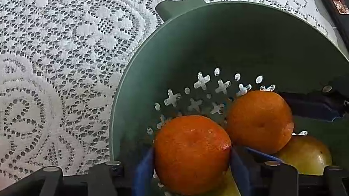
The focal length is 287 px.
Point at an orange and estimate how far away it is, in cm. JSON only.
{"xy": [192, 154], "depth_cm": 14.0}
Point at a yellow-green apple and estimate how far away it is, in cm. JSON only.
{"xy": [307, 154], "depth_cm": 19.4}
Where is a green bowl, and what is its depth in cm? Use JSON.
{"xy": [232, 35], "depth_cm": 22.2}
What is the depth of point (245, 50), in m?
0.240
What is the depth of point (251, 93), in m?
0.194
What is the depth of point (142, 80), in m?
0.182
